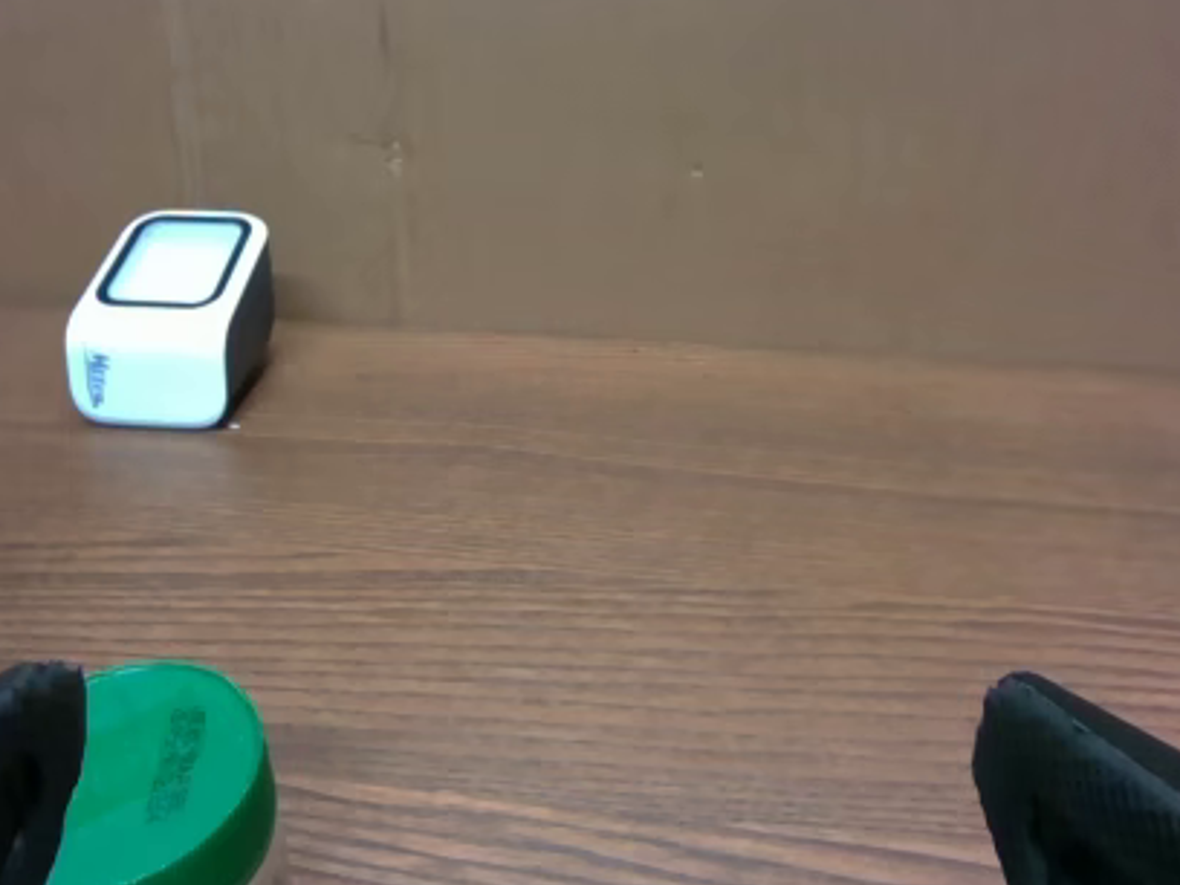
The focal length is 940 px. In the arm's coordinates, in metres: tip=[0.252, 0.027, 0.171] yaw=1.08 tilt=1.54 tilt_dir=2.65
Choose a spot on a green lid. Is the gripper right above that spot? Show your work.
Green lid: pixel (172, 814)
Where the gripper would land: below the image
Gap right in the image ≈ -0.068 m
Gap up in the image ≈ 0.051 m
Image right, in the arm's axes = (cos(yaw), sin(yaw)) = (cos(1.08), sin(1.08)) = (0.471, 0.882)
Image up, in the arm's axes = (-sin(yaw), cos(yaw)) = (-0.882, 0.471)
Move = gap right × image right + gap up × image up = -0.068 × (0.471, 0.882) + 0.051 × (-0.882, 0.471) = (-0.077, -0.036) m
Target = tip + move = (0.252, 0.027) + (-0.077, -0.036) = (0.175, -0.009) m
Length of the move = √((-0.077)² + (-0.036)²) = 0.085 m
Lined up (within 0.02 m)? 0.085 ≥ 0.02, so no
